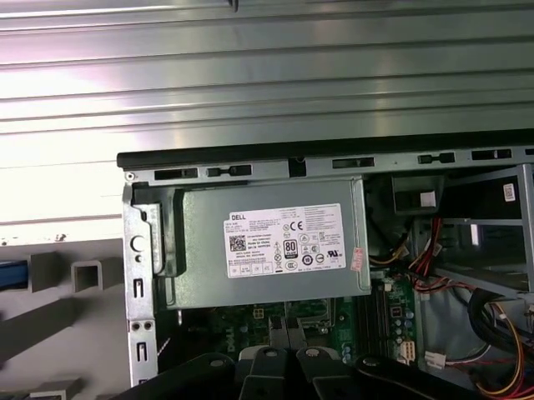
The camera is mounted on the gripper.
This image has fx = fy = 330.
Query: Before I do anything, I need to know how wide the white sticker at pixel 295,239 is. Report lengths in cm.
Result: 4.2 cm
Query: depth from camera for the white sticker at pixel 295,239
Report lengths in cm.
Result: 21.6 cm
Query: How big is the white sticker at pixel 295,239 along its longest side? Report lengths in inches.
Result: 3.0 in
